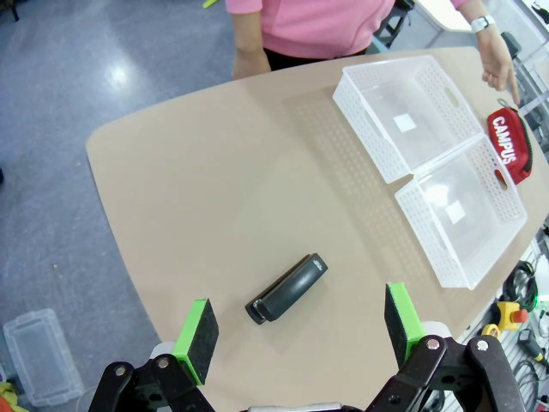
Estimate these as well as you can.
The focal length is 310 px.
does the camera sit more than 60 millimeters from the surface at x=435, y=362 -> yep
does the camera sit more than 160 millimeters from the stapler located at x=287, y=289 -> yep
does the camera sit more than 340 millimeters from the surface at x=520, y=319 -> yep
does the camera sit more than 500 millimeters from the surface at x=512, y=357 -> yep
